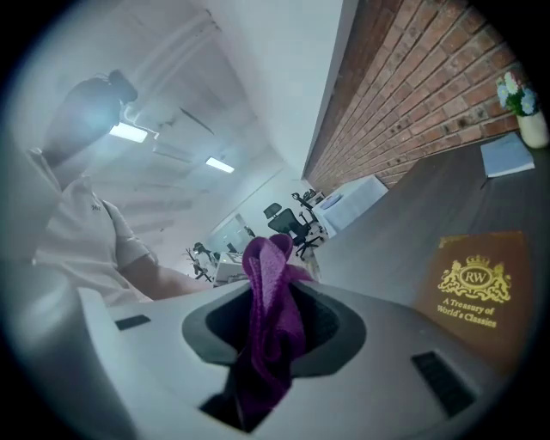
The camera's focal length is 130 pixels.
Along the viewing direction, how far away is the cloth at pixel x=271, y=293?
0.08 meters

So how far away from us is pixel x=261, y=264 in this picture?
0.10 meters

Which is the more faraway one, pixel x=289, y=333 or pixel x=249, y=182?
pixel x=249, y=182

